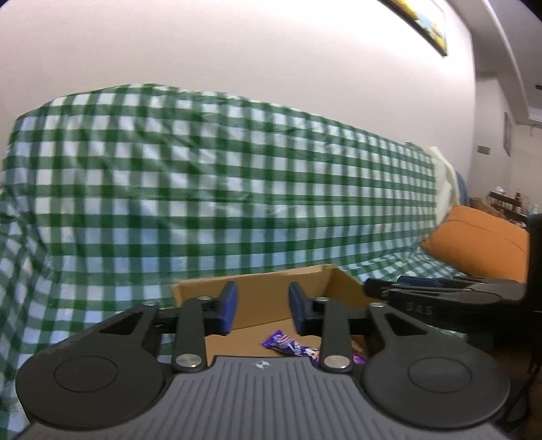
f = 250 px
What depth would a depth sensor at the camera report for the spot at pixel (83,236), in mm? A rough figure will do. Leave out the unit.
415

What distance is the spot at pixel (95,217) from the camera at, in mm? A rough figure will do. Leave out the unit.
425

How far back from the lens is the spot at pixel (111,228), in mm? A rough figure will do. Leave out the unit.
443

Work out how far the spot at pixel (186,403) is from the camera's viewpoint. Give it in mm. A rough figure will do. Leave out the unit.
43

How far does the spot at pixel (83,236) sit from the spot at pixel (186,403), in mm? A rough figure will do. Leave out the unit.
510

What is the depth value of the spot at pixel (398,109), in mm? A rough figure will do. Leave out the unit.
967

